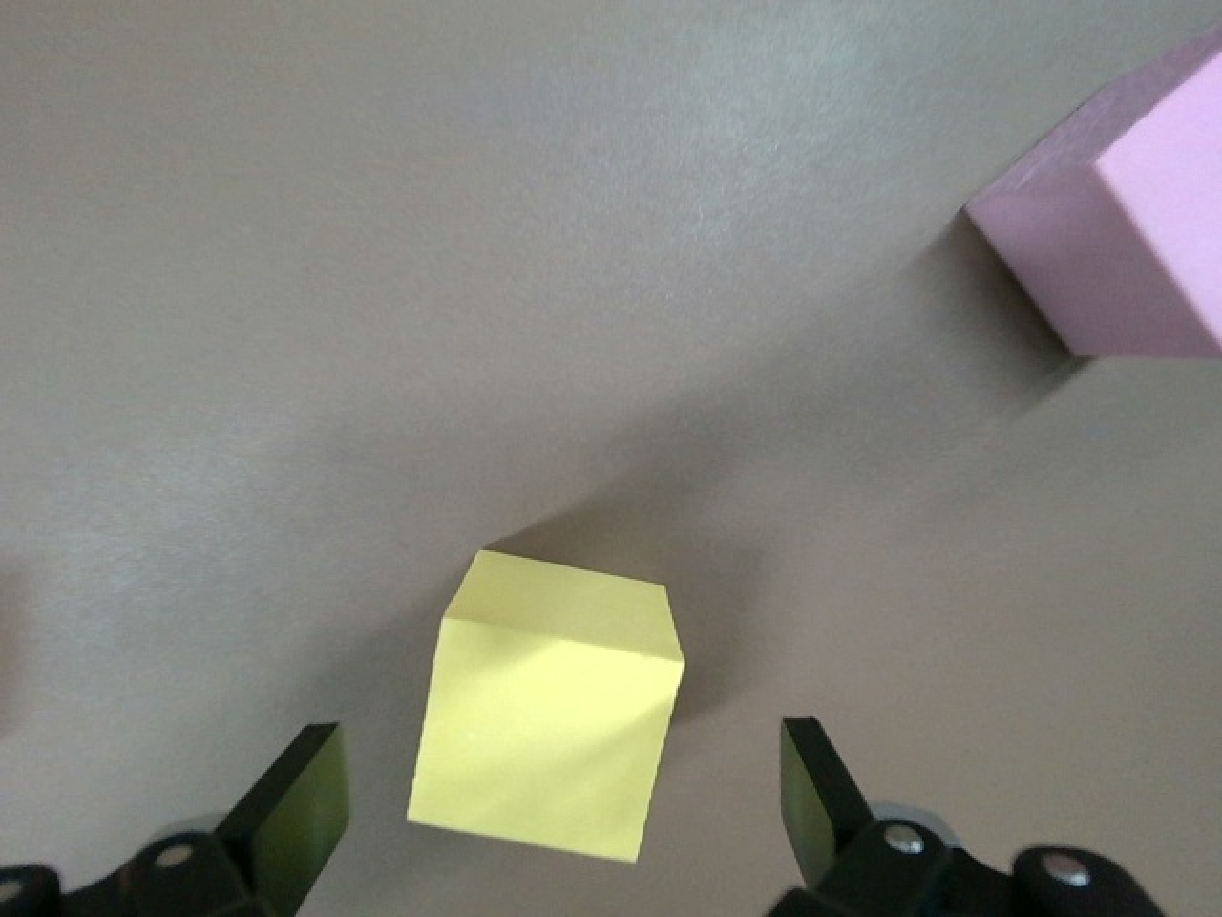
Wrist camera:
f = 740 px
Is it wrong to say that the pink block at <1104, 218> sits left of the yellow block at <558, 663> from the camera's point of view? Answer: yes
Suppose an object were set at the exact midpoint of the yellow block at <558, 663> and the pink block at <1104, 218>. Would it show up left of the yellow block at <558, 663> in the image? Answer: no
